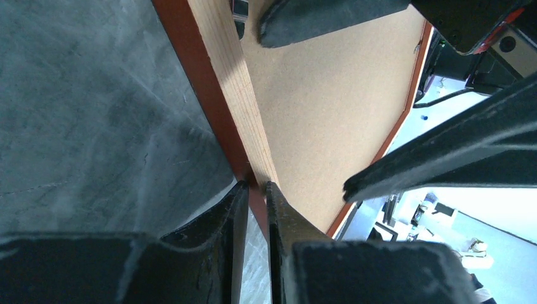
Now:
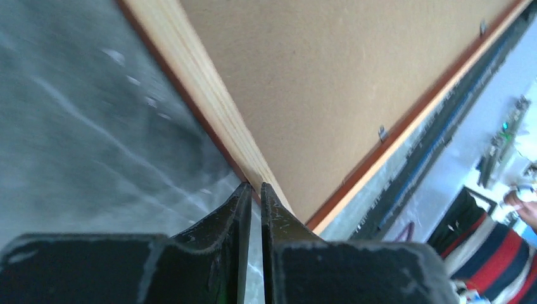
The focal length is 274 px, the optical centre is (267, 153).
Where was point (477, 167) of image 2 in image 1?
[382, 209]
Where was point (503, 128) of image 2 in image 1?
hidden
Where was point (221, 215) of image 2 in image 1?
on the gripper
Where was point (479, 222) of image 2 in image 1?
hidden
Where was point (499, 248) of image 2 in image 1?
hidden
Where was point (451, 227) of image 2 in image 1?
hidden
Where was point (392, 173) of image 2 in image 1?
hidden
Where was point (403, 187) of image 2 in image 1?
hidden
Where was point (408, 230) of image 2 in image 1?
hidden
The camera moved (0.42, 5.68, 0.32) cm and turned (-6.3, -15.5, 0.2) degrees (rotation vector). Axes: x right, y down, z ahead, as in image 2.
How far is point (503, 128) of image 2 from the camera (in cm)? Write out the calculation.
Match in image 1: hidden, so can't triangulate
Depth by eye ≈ 76.2 cm
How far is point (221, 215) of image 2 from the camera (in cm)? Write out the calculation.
Match in image 1: it moves with the camera, so can't triangulate
Depth by eye ≈ 9.4 cm
